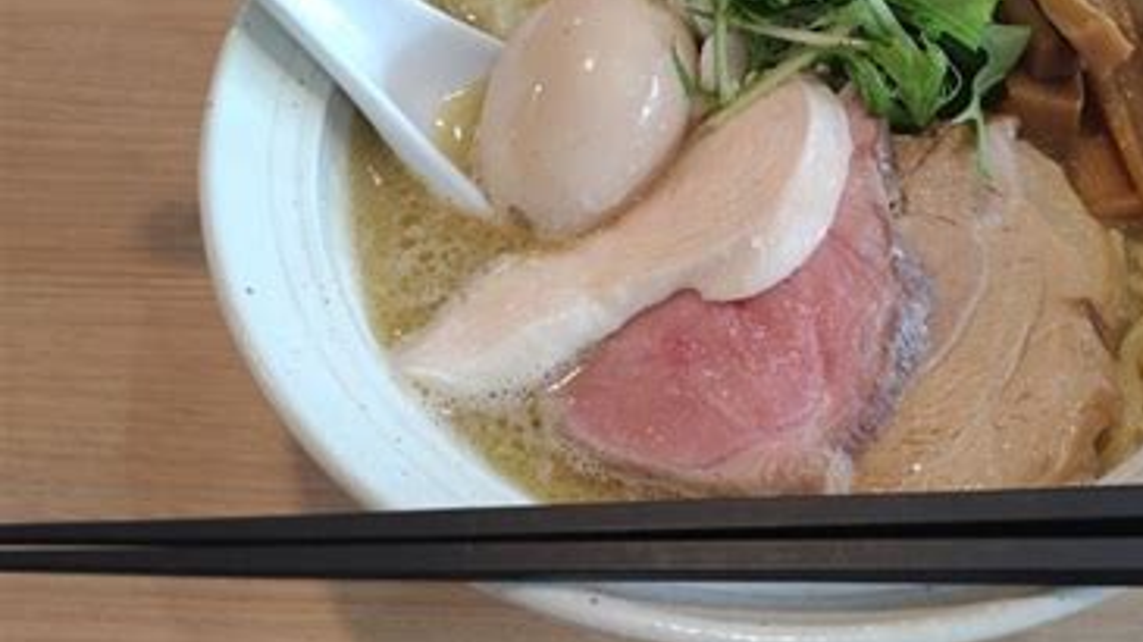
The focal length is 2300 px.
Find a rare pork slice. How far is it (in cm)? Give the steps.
Pixel: (762, 361)
Endpoints: (612, 465), (912, 261)
Size in pixels = √((912 - 612)² + (465 - 261)²) = 363 px
Physical size ≈ 6.5 cm
Depth = focal length × physical size / size in pixels = 2300 × 6.5 / 363 = 41.2 cm
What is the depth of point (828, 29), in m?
0.449
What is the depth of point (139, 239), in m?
0.468
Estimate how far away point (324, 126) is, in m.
0.436
